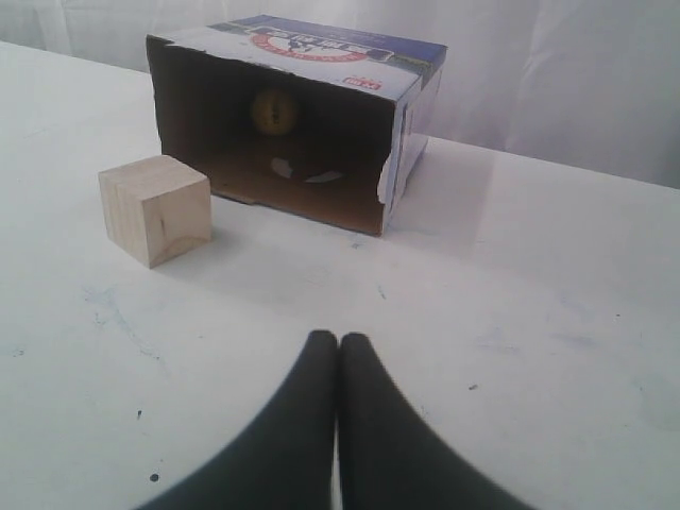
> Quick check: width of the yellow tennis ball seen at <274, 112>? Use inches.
~2.2 in
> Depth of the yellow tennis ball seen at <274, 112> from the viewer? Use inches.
~24.8 in
